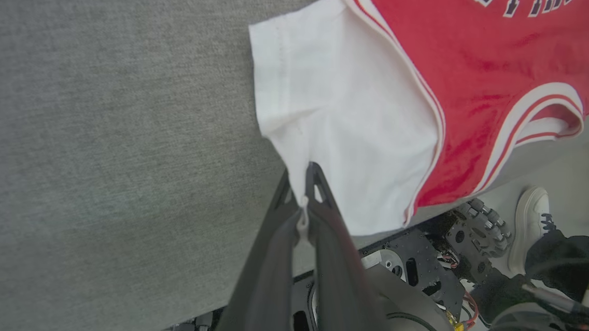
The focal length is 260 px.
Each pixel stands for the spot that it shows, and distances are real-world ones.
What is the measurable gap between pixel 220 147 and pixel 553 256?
3.233 feet

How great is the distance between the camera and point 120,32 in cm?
10.1

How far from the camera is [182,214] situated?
0.13m

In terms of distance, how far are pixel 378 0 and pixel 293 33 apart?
55 mm

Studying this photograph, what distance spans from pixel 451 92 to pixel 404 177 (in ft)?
0.22

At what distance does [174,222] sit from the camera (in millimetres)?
129

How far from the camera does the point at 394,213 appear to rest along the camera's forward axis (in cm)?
16.5

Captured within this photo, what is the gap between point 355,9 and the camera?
12.6 cm

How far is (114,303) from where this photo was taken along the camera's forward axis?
0.428 ft

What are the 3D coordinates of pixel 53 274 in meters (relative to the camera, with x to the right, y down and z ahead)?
(-0.113, 0.052, 0.115)

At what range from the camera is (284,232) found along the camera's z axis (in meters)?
0.07

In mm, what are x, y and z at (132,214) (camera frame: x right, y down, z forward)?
(-78, 23, 121)

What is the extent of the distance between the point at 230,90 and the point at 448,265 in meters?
0.56

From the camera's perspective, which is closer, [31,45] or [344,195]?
[31,45]

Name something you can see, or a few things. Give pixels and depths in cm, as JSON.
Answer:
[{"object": "white sleeve", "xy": [336, 110], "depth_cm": 13.7}]

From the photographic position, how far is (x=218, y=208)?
13.6 cm

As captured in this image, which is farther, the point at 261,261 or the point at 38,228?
the point at 38,228

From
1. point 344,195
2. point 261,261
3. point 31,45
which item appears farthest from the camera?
point 344,195
